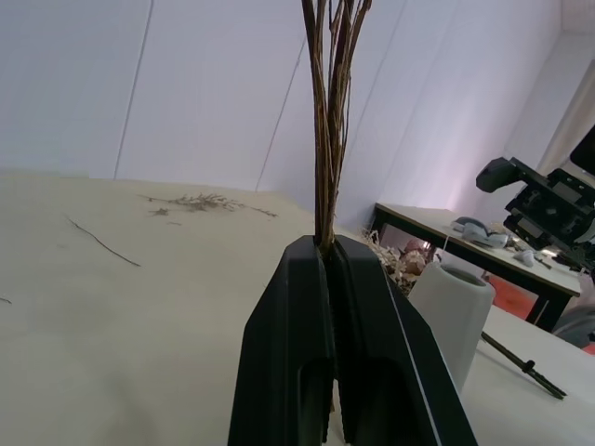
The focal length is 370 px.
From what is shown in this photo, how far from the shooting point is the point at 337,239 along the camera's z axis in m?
0.090

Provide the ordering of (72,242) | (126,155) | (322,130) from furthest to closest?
(126,155), (72,242), (322,130)

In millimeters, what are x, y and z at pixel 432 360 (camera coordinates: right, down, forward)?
(23, 23, 61)

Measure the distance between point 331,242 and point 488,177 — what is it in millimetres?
227

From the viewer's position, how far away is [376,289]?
7.0 centimetres

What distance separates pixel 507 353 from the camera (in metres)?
0.464

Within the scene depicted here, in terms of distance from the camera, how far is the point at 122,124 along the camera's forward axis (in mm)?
684

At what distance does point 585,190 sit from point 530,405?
279mm

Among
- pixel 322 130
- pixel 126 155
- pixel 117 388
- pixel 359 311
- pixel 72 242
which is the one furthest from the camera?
pixel 126 155

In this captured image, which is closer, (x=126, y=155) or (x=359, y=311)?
(x=359, y=311)

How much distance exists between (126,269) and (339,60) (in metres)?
0.377

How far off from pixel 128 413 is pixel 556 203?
32.7cm

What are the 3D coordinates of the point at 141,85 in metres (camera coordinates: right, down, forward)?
(-0.290, -0.262, 0.677)

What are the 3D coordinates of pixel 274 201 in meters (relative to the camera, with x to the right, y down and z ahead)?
(-0.057, -0.059, 0.921)

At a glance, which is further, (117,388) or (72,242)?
(72,242)

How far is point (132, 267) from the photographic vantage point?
0.404m

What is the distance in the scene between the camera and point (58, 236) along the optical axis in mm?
413

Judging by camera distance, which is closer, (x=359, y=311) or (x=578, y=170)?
(x=359, y=311)

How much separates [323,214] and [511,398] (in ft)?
1.436

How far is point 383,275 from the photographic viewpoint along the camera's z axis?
0.073 m

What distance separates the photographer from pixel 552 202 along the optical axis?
0.262m

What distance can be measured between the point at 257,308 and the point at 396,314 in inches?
1.02

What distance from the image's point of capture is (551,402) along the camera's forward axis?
426 mm
